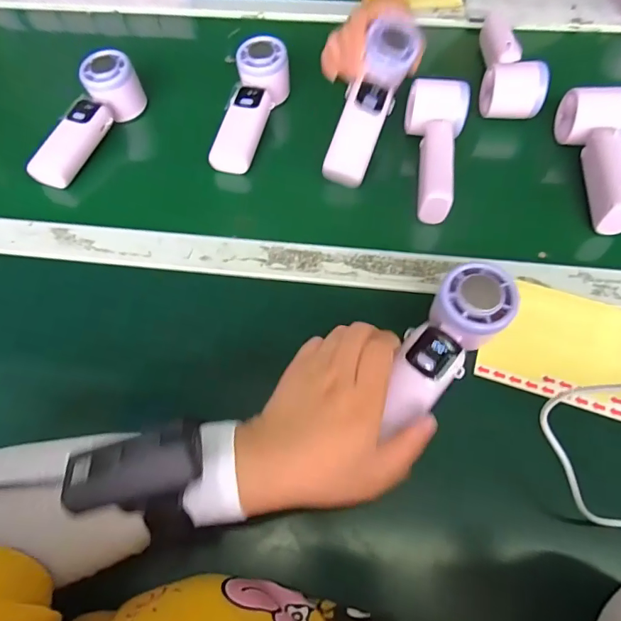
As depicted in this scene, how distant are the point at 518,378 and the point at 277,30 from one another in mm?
525

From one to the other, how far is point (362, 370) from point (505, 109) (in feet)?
1.23

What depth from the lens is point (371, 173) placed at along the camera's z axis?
0.50 meters

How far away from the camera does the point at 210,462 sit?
254 millimetres

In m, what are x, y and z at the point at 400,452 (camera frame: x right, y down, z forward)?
(0.057, 0.090, 0.282)

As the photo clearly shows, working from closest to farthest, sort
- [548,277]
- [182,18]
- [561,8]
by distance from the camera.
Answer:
1. [548,277]
2. [561,8]
3. [182,18]

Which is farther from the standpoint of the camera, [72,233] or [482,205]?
[482,205]

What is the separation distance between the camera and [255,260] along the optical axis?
41.0cm

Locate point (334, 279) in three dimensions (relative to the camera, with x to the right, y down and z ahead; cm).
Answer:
(2.2, -2.8, 39.9)

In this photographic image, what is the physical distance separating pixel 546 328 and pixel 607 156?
0.589 feet

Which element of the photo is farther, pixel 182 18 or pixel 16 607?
pixel 182 18

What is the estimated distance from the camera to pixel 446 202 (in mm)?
404

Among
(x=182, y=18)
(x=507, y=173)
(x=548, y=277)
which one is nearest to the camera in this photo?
(x=548, y=277)

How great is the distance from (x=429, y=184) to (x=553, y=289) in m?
0.14

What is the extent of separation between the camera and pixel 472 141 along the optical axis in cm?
53.7

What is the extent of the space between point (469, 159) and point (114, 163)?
43.6 cm

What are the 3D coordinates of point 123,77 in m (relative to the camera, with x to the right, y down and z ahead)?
(-0.208, -0.259, 0.484)

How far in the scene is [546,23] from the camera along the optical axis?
0.59 m

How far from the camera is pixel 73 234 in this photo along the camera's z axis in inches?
16.90

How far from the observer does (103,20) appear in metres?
0.68

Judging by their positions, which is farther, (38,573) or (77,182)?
(77,182)

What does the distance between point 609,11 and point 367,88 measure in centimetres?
43.6

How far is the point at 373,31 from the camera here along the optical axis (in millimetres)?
430
